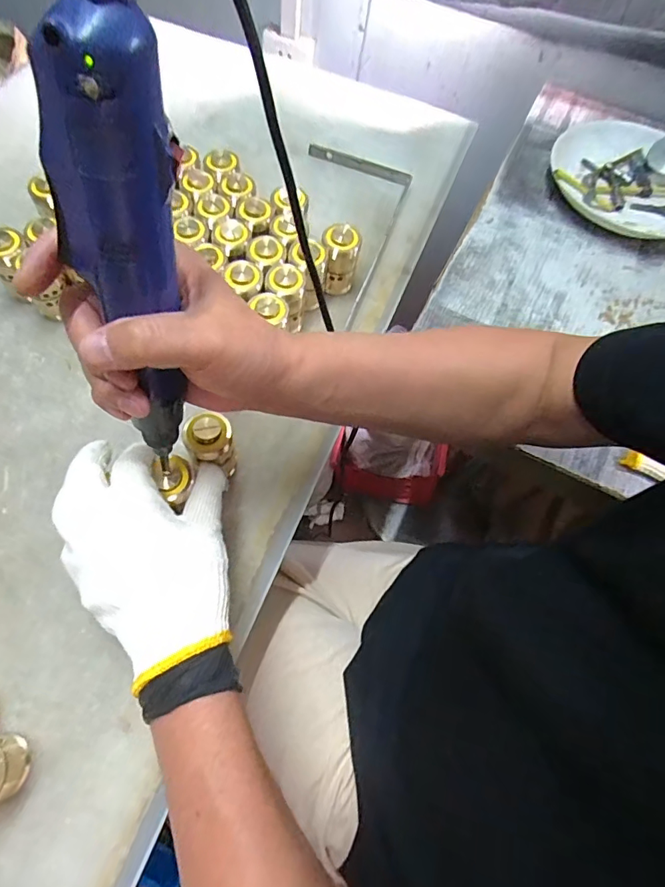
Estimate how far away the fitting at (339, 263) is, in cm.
49.2
